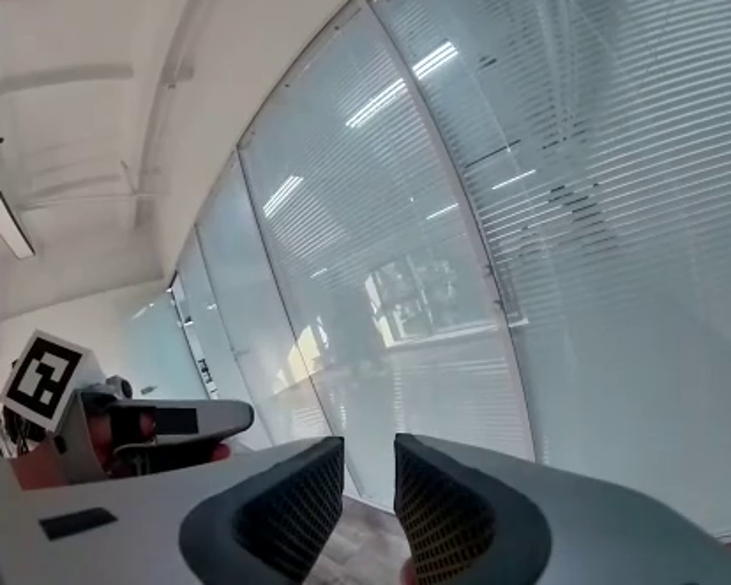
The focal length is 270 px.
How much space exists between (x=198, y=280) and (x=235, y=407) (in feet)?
9.121

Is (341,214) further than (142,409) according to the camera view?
Yes

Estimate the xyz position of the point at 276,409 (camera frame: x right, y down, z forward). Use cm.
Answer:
(-69.0, 89.1, 189.2)

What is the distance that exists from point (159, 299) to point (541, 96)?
472.4 cm

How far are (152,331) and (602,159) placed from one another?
4.800 metres

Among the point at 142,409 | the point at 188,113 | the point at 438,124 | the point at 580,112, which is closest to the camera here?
the point at 142,409

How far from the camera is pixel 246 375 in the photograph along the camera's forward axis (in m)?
2.140

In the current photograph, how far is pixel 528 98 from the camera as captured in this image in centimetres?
56.7

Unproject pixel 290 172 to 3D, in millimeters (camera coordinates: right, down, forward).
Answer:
(-362, -582, 1217)

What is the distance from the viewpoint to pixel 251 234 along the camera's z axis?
1554mm

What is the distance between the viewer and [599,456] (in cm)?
58.8

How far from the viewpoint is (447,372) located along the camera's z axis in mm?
897

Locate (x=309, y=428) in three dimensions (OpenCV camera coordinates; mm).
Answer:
(-372, 896, 1622)

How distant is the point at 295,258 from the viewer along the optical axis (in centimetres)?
131.6

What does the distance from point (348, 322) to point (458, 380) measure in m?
0.526

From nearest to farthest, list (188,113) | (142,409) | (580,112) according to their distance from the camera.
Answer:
(142,409) → (580,112) → (188,113)

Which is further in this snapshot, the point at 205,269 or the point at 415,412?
the point at 205,269

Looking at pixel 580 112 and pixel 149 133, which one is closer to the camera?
pixel 580 112

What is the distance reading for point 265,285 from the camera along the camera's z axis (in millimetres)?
1561

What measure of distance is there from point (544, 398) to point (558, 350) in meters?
0.166

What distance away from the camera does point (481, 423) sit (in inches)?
33.21

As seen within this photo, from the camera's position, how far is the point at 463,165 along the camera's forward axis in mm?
730

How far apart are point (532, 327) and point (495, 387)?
9.42 inches
